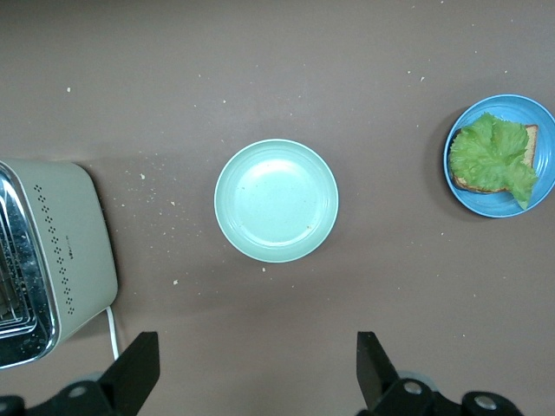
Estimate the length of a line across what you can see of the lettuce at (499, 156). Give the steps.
True size: about 14.0 cm
Opposite edges: (455, 138), (535, 172)
Size in the image = sqrt((535 - 455)^2 + (172 - 138)^2) = 87 px
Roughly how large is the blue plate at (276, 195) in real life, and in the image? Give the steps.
True size: about 19.9 cm
Opposite edges: (276, 139), (276, 262)
Size in the image = 262 - 139 = 123 px
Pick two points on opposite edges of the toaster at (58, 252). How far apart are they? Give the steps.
True size: about 24.7 cm
Opposite edges: (58, 162), (58, 342)
Size in the image = 342 - 162 = 180 px
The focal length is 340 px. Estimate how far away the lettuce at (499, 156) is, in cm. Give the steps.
Distance = focal length * true size / size in the image = 340 * 14.0 / 87 = 54.7 cm
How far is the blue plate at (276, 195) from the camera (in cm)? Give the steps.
Distance = focal length * true size / size in the image = 340 * 19.9 / 123 = 55.0 cm
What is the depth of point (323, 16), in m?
0.532
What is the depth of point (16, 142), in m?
0.538
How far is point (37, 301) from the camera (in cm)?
38.6
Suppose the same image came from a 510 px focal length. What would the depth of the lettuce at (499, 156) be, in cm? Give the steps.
Distance = focal length * true size / size in the image = 510 * 14.0 / 87 = 82.1 cm
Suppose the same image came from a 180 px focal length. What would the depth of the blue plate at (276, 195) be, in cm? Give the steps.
Distance = focal length * true size / size in the image = 180 * 19.9 / 123 = 29.1 cm
